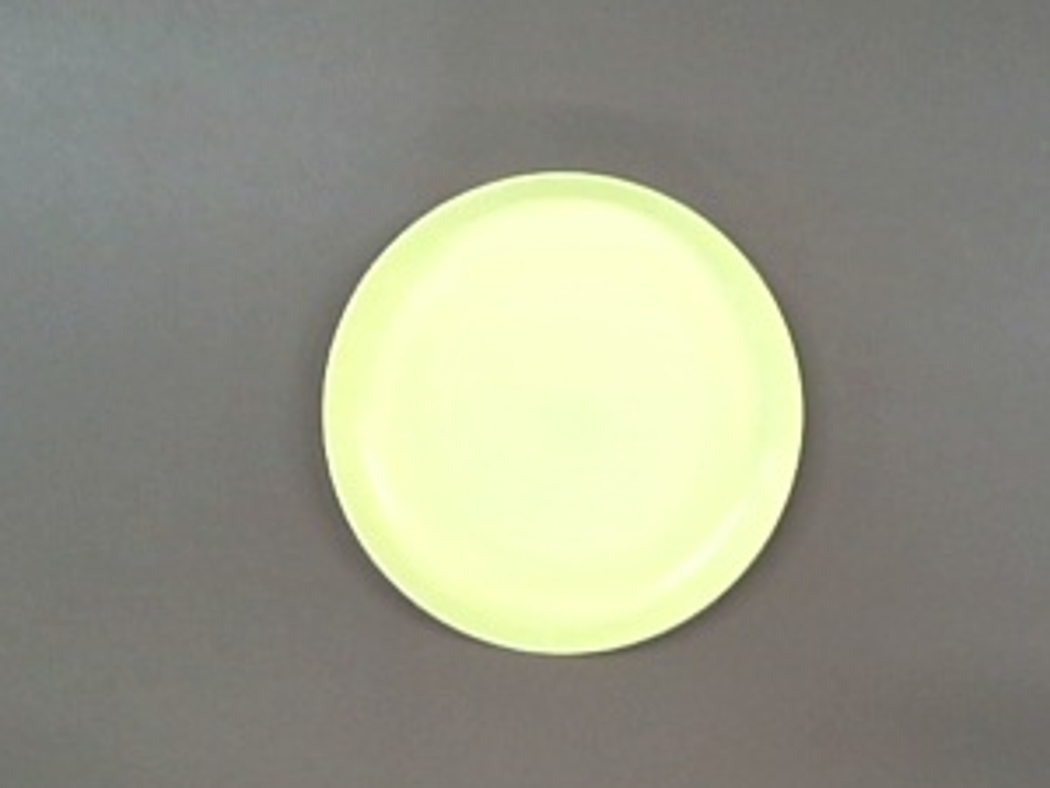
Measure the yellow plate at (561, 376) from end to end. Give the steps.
Actual size ≈ 18.7 cm
Edges: (561, 173), (561, 653)
Apparent size = 653 − 173 = 480 px
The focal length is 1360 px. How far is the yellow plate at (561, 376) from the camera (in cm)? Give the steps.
Depth = focal length × actual size ÷ apparent size = 1360 × 18.7 ÷ 480 = 53.0 cm
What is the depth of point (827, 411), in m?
0.540
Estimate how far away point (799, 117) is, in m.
0.523
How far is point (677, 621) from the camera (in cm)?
54.3
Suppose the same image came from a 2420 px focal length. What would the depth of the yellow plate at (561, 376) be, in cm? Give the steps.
Depth = focal length × actual size ÷ apparent size = 2420 × 18.7 ÷ 480 = 94.3 cm
